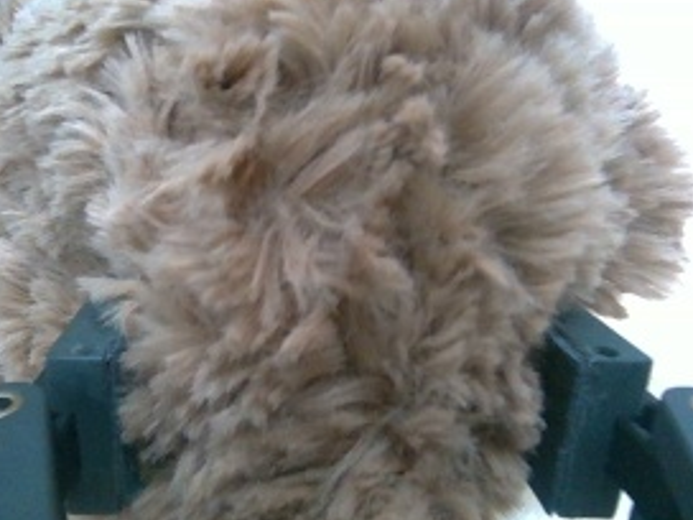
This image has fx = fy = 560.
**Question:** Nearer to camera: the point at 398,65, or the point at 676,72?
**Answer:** The point at 398,65, by the look of it.

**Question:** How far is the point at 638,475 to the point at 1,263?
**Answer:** About 107 mm apart.

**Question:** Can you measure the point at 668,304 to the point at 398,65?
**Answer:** Approximately 130 mm.

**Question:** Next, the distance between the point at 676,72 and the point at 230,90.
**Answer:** The distance is about 234 mm.

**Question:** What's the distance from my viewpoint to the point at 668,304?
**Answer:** Depth: 168 mm.

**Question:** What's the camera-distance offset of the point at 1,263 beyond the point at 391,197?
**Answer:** The point at 1,263 is 20 mm farther back.

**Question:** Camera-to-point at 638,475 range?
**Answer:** Depth: 77 mm.

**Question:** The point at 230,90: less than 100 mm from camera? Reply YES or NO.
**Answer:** YES.

